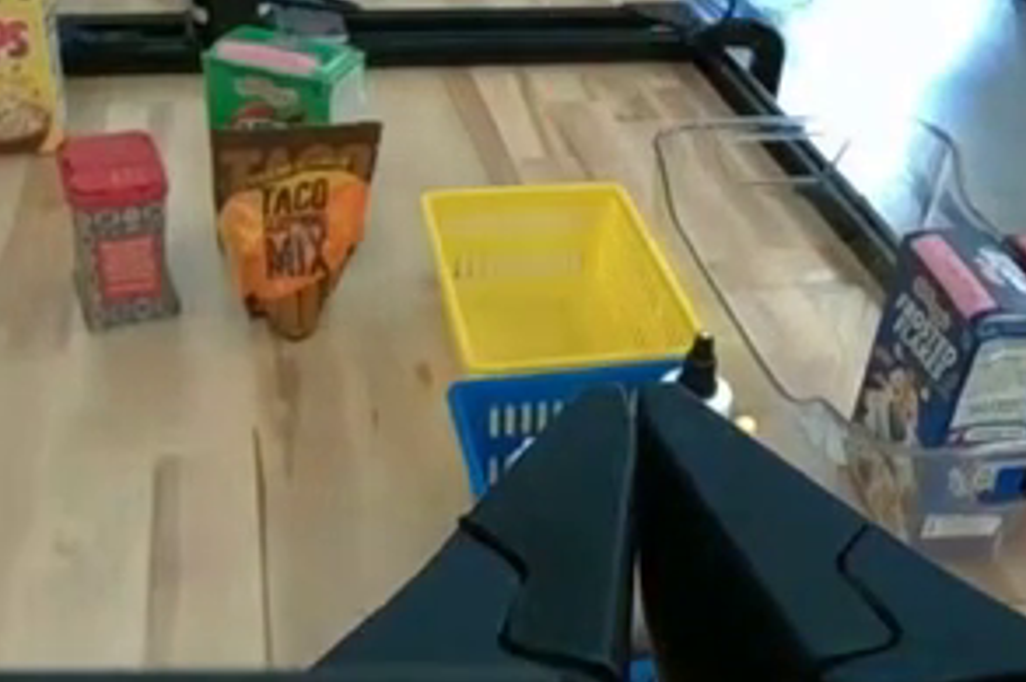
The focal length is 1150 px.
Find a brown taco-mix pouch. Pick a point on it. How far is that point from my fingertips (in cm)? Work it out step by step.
Where the fingertips would meet: at (658, 451), depth ≈ 10.9 cm
Brown taco-mix pouch: at (292, 173), depth ≈ 54.5 cm
Ahead = object depth − fingertip depth = 54.5 − 10.9 = 43.6 cm
Right of the fingertips ≈ -13.2 cm
Down from the fingertips ≈ -5.8 cm
Straight-line distance = √(ahead² + right² + down²) = √(43.6² + (-13.2)² + (-5.8)²) = 45.9 cm
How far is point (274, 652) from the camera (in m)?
0.426
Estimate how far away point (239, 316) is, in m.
0.597
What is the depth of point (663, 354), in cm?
51.1
